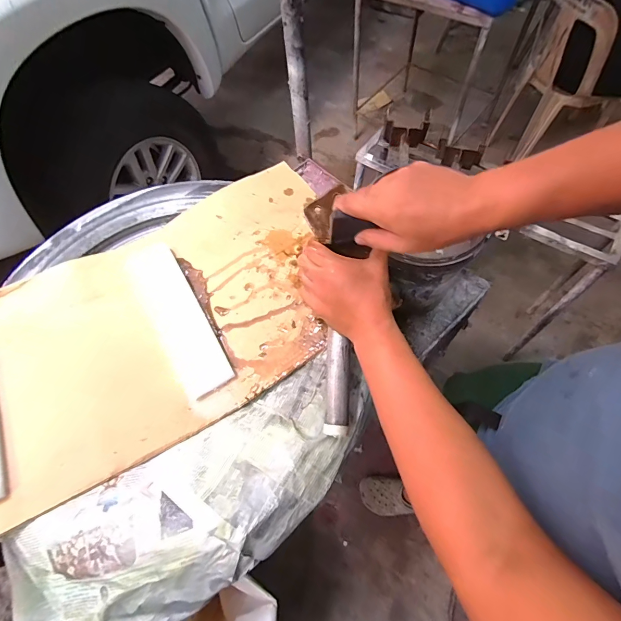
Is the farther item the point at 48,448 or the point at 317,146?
the point at 317,146

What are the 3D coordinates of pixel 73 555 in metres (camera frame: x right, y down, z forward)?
(-0.275, 0.283, 0.398)

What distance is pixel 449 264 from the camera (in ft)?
1.825

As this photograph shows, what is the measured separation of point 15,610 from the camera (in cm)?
54.7

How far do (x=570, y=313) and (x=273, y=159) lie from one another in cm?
179.2

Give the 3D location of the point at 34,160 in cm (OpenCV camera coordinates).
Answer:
(-82.1, -44.5, 102.1)

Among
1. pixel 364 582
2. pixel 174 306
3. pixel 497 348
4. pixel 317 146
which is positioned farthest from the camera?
pixel 317 146

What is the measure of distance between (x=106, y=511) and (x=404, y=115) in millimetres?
2505

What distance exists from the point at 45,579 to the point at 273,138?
225.7 centimetres

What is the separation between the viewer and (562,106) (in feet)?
5.302

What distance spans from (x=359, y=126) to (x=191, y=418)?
2196 millimetres

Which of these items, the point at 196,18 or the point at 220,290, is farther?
the point at 196,18

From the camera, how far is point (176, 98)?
134.0cm

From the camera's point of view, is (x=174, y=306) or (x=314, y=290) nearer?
(x=314, y=290)

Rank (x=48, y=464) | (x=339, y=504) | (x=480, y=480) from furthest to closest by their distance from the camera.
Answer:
(x=339, y=504)
(x=48, y=464)
(x=480, y=480)

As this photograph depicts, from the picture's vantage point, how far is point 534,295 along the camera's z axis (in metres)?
1.547

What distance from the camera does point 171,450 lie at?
1.547 feet

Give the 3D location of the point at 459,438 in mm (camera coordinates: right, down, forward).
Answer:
(138, 118, 318)

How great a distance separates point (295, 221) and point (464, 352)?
45.64 inches

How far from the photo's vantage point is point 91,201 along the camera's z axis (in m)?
1.182

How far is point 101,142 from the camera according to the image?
3.807 feet

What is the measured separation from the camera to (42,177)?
1.047 metres

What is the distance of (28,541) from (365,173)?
4.071 feet
